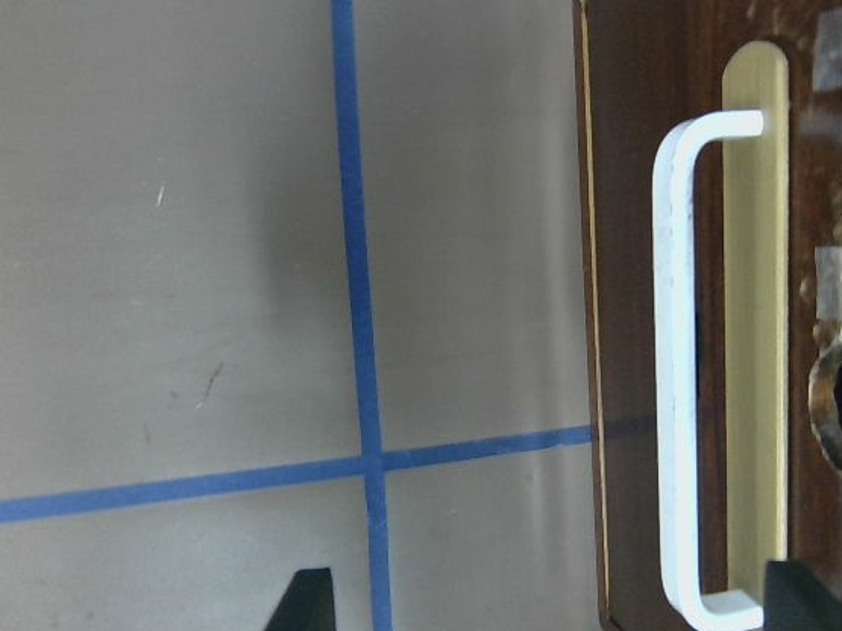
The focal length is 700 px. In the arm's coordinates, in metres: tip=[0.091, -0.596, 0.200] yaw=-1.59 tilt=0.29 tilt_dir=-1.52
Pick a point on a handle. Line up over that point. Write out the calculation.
Handle: at (716, 613)
Spot straight below the gripper: (400, 407)
Offset right in the picture ≈ 0.079 m
Offset up in the picture ≈ -0.045 m
Picture right, in the arm's axes = (cos(yaw), sin(yaw)) = (cos(-1.59), sin(-1.59)) = (-0.019, -1.000)
Picture up, in the arm's axes = (-sin(yaw), cos(yaw)) = (1.000, -0.019)
Move = offset right × picture right + offset up × picture up = 0.079 × (-0.019, -1.000) + (-0.045) × (1.000, -0.019) = (-0.047, -0.078) m
New position = tip + move = (0.091, -0.596) + (-0.047, -0.078) = (0.044, -0.674) m
Distance to move = √((-0.047)² + (-0.078)²) = 0.091 m
Already lined up (within 0.02 m)? 0.091 ≥ 0.02, so no
